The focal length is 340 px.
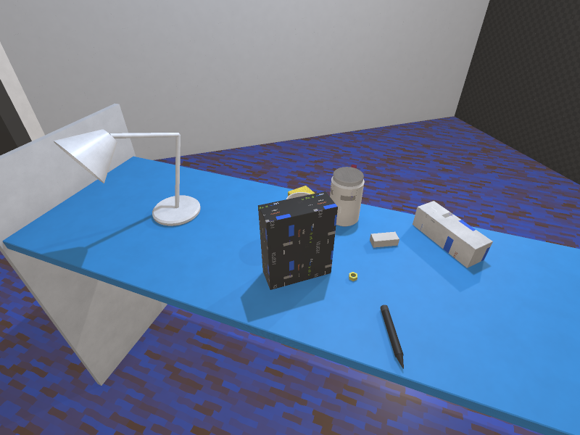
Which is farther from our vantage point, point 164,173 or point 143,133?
point 164,173

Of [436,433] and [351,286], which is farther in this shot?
[436,433]

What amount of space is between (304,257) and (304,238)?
58 mm

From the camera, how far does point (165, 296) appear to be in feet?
2.581

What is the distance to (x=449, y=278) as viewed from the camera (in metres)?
0.827

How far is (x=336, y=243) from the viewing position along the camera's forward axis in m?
0.926

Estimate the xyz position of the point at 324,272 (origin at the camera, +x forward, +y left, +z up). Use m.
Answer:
(0.828, -0.084, -0.133)

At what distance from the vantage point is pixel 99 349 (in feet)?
4.519

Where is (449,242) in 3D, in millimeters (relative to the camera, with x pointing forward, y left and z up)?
(878, -412, -65)

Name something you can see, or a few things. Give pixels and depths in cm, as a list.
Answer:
- box (297,238): 72.8 cm
- marker (392,334): 68.8 cm

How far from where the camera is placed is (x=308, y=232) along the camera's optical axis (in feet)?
2.388

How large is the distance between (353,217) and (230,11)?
7.325 ft

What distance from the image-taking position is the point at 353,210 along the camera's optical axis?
94.3 cm

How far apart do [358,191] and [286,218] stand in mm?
302

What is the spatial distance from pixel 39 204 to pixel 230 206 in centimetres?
56.4

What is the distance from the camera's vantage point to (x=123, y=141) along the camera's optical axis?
1.259 meters

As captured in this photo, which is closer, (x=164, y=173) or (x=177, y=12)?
(x=164, y=173)

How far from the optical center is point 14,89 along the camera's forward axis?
199.0 centimetres
